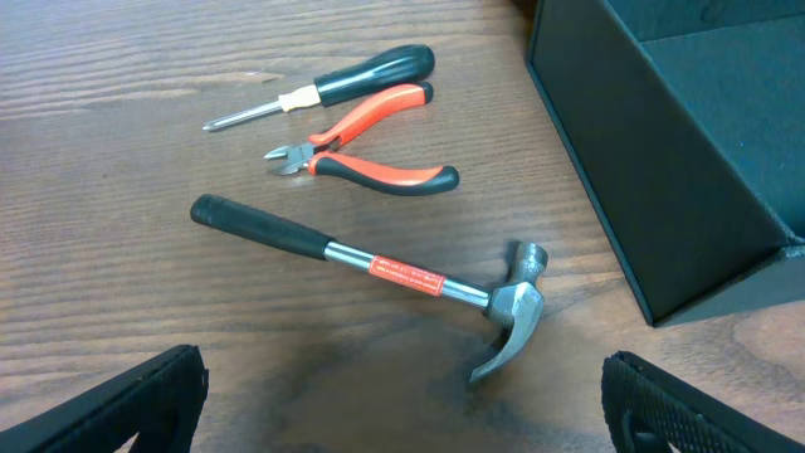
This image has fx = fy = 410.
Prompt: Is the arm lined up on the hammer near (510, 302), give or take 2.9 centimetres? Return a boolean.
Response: False

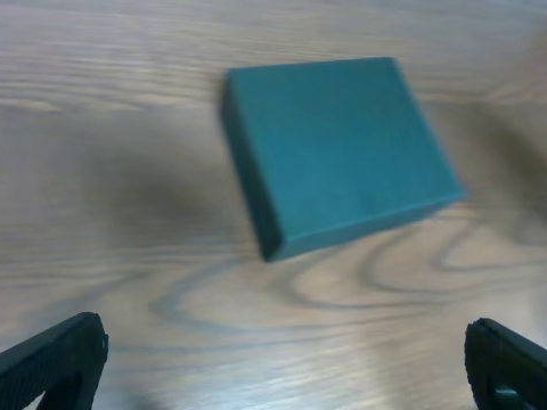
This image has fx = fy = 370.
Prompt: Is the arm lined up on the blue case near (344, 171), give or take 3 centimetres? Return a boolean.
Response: False

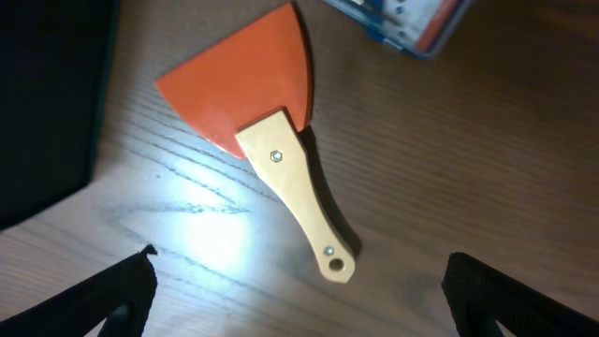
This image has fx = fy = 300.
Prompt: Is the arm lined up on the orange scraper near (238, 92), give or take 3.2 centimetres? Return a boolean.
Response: False

